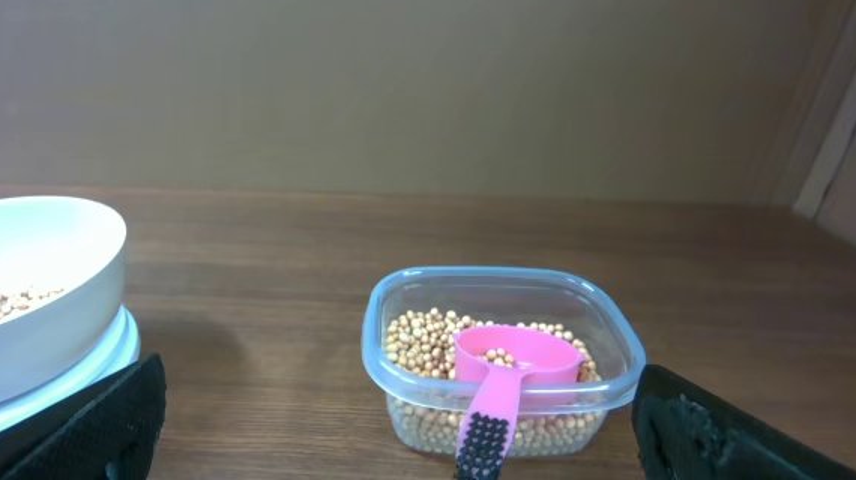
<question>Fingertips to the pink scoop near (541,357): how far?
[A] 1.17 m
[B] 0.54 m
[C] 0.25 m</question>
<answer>C</answer>
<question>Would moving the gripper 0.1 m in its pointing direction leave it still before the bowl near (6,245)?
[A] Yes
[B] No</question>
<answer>A</answer>
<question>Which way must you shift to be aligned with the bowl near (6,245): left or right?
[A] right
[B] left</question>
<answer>B</answer>
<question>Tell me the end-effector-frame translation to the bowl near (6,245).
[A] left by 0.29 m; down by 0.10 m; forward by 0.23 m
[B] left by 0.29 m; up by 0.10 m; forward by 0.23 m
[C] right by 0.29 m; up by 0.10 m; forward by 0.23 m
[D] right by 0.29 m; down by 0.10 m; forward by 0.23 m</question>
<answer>A</answer>
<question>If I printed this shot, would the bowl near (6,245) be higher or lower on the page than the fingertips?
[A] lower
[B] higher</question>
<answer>B</answer>
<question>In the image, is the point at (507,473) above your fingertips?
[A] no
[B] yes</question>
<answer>A</answer>
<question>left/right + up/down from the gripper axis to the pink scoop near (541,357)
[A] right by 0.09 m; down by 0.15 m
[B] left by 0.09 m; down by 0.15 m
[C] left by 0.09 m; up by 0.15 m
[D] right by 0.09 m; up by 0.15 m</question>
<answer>A</answer>
